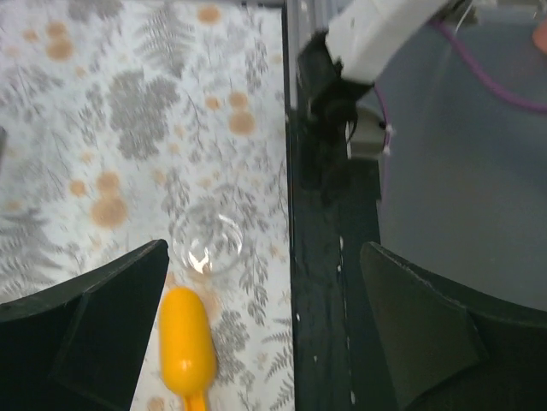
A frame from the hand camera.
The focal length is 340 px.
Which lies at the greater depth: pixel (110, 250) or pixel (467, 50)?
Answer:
pixel (467, 50)
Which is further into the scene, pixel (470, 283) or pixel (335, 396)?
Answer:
pixel (470, 283)
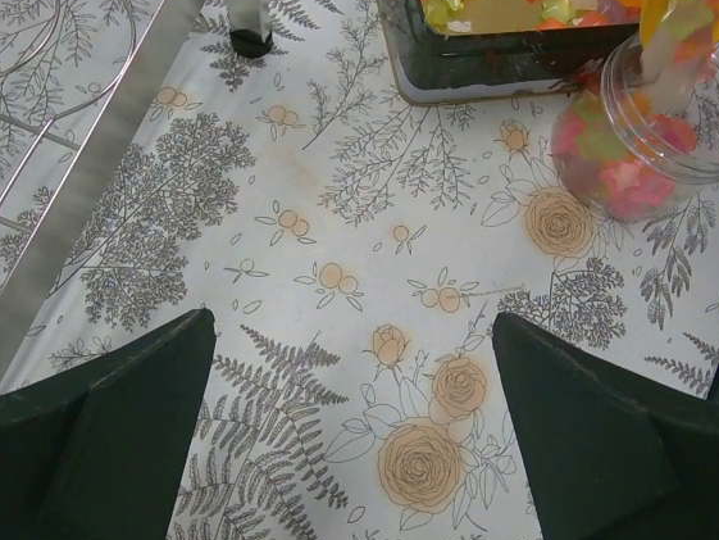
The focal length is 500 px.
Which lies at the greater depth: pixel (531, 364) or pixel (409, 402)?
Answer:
pixel (409, 402)
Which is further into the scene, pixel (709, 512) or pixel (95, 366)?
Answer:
pixel (95, 366)
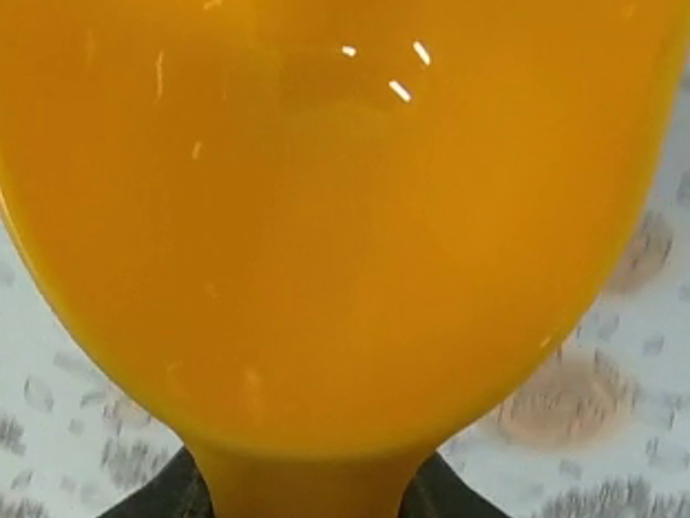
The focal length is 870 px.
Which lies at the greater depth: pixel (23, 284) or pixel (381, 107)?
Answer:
pixel (23, 284)
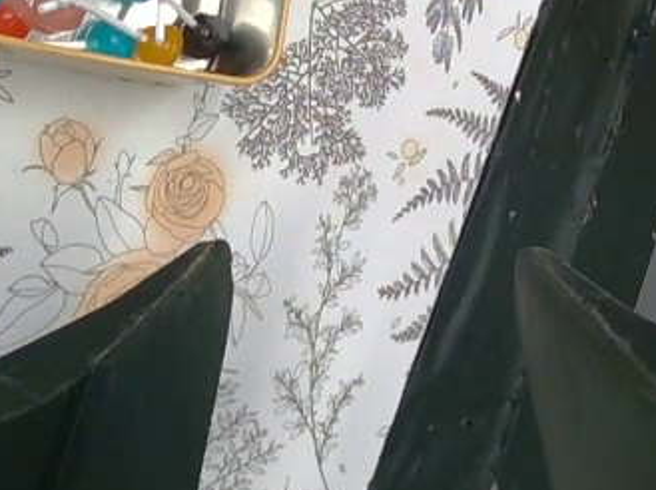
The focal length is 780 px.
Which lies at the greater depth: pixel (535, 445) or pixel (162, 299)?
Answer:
pixel (535, 445)
